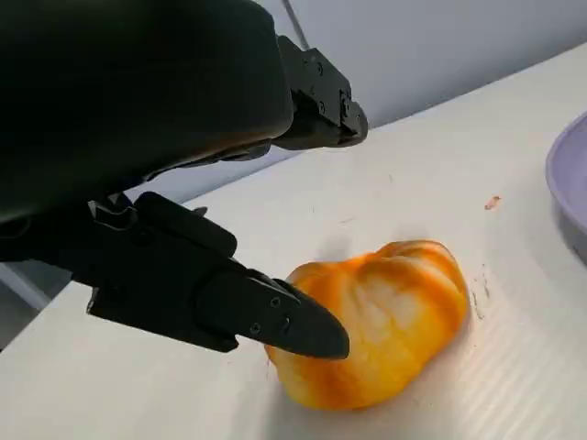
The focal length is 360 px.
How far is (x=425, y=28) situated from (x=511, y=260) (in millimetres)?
277

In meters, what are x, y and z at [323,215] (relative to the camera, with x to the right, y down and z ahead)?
(0.022, -0.005, 0.323)

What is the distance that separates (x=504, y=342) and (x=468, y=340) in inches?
0.60

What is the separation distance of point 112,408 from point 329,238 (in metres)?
0.199

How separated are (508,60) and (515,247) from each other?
269 mm

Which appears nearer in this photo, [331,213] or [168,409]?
[168,409]

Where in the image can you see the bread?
(385,321)

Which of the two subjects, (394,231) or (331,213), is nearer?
(394,231)

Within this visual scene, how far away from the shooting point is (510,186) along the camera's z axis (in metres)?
0.237

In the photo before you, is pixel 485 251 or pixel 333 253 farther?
pixel 333 253

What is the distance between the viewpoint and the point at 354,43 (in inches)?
14.93

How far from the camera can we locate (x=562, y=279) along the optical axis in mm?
169

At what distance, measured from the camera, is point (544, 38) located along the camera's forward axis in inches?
13.92

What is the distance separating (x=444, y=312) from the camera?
15.8 cm

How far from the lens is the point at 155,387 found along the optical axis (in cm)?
24.9

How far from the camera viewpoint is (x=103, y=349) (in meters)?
0.325

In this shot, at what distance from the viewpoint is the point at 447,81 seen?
0.389 m

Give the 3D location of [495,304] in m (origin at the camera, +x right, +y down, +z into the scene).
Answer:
(0.096, 0.041, 0.175)
